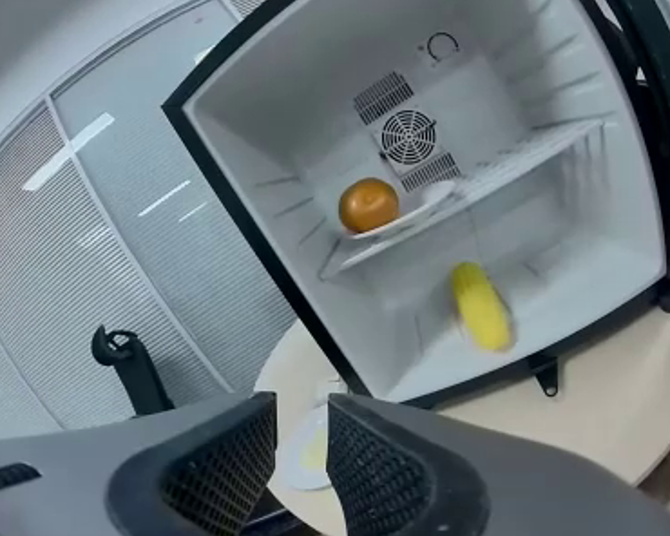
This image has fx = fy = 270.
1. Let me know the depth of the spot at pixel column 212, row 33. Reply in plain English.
The depth is 102.4 cm.
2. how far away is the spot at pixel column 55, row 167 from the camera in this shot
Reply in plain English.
Roughly 90.3 cm.
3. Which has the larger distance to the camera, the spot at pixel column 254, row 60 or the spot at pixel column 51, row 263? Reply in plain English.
The spot at pixel column 51, row 263.
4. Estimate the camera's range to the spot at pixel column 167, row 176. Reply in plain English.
About 105.7 cm from the camera.
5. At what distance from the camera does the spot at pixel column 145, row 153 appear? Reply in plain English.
The camera is 102.0 cm from the spot at pixel column 145, row 153.
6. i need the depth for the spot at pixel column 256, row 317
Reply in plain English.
It's about 121.5 cm away.
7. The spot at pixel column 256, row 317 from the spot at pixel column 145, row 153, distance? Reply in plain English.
About 93.8 cm, straight-line.
